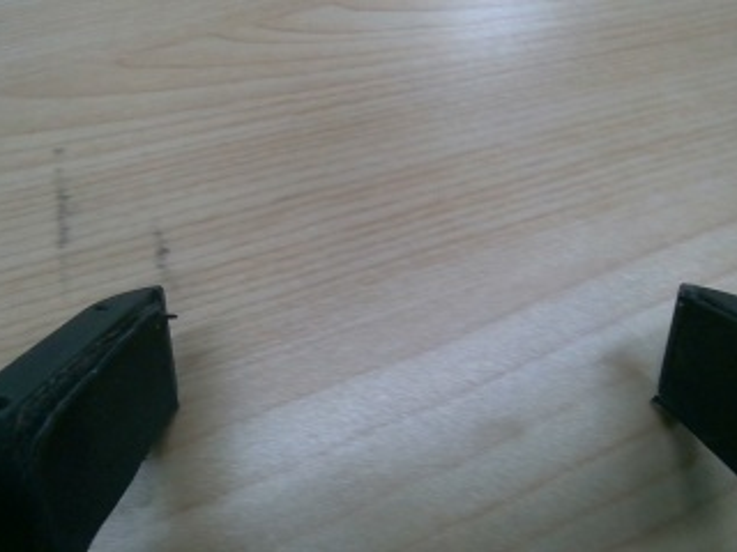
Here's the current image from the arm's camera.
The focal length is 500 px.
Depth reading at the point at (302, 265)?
0.109 m
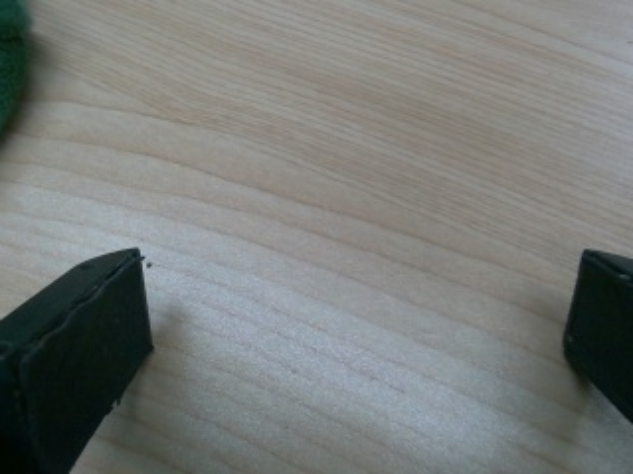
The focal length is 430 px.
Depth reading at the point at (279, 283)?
0.102 m
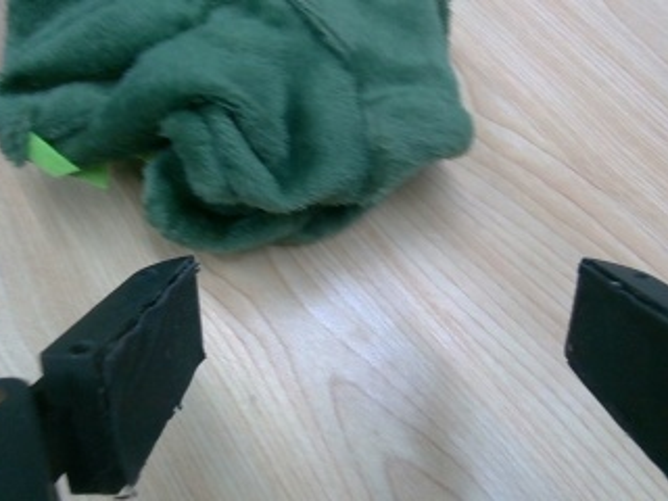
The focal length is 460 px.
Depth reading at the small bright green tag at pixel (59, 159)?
0.136 m
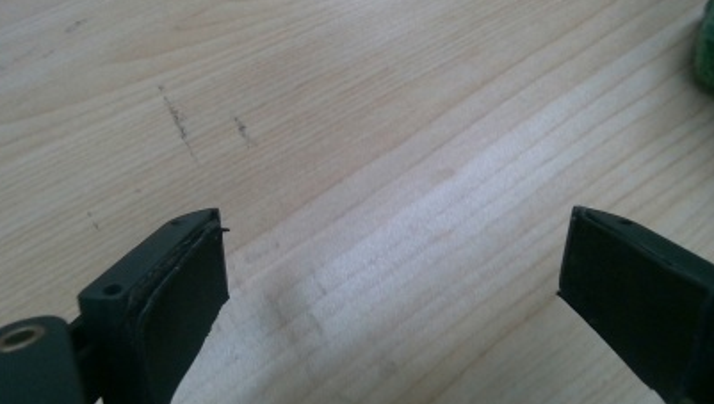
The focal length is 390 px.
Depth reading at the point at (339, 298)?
0.127 m
